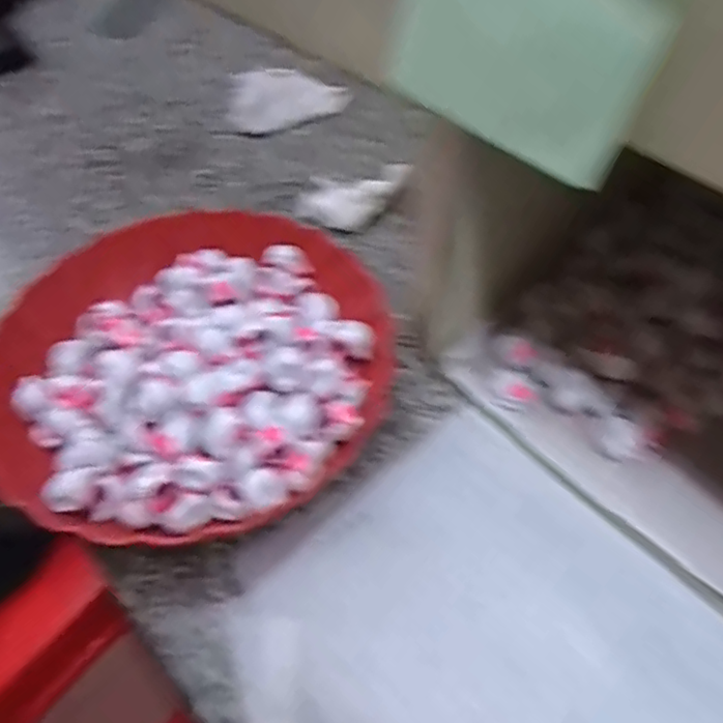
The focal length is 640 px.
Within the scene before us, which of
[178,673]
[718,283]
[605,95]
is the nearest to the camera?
[605,95]

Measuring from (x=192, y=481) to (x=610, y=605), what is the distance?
23.5 cm

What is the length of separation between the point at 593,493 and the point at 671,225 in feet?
0.645

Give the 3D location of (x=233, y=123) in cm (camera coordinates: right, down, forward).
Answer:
(-12.6, -23.4, 63.0)

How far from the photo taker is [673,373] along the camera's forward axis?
0.381 metres

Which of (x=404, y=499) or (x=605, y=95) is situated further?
(x=404, y=499)

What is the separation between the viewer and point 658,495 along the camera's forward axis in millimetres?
357

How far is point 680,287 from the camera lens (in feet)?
1.348

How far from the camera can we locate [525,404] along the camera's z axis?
378mm

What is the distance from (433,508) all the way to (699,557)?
5.61 inches

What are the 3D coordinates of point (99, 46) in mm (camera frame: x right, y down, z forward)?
(-306, -369, 749)

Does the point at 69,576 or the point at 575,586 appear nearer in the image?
the point at 575,586

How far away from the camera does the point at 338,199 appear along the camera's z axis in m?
0.525

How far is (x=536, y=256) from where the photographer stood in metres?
0.443

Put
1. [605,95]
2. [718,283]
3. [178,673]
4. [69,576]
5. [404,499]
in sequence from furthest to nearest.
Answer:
[69,576], [718,283], [404,499], [178,673], [605,95]

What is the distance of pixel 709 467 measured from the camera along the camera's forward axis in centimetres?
36.0

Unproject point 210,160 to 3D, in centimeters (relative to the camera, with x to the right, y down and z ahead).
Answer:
(-14.0, -18.7, 59.4)

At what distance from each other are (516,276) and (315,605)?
24.8 centimetres

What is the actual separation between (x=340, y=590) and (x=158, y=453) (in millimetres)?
126

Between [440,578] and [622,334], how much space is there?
189 mm

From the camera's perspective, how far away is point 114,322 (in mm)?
416

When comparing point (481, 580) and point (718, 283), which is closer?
point (481, 580)

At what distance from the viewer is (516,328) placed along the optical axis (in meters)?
0.413
